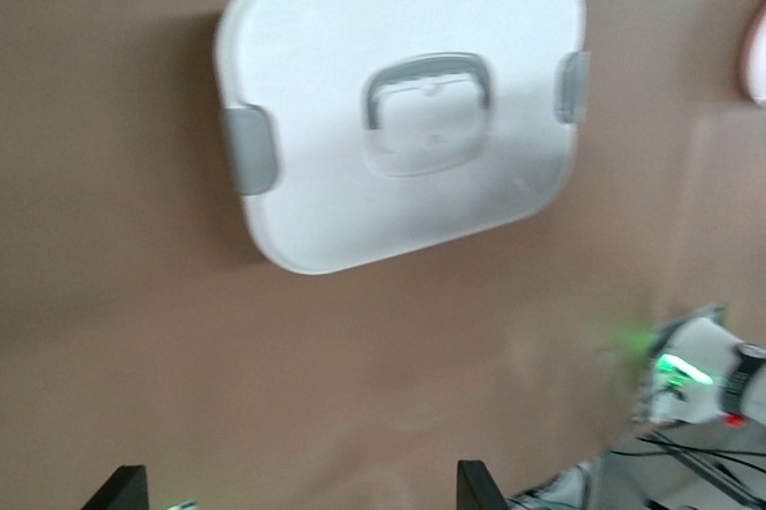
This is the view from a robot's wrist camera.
Question: How far does the TCP still need to travel forward to reach the level of the box seen at (348, 201)? [millimetres]
Answer: 290

Question: Identify whether the box seen at (348, 201) is left or right of the gripper in the image.
Answer: right

Question: In the robot's wrist image, does the tool tip move up or down to aim at the box seen at (348, 201)?
Answer: up

